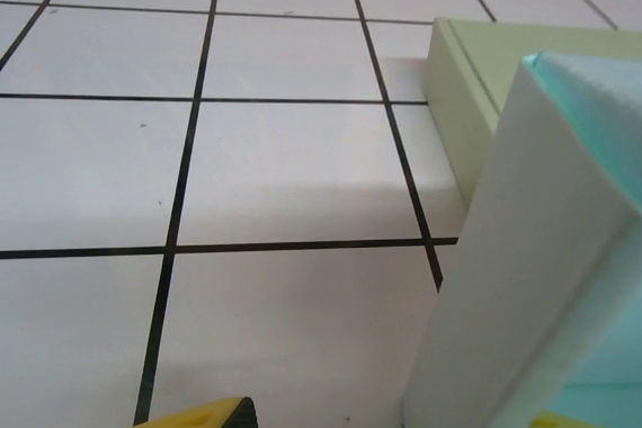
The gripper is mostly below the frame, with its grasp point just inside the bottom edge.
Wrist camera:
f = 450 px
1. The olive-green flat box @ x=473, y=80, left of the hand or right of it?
Confirmed: right.
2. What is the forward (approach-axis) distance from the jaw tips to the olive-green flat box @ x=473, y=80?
Approximately 13.3 cm.
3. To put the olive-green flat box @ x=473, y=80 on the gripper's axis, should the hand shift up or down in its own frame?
Move up.
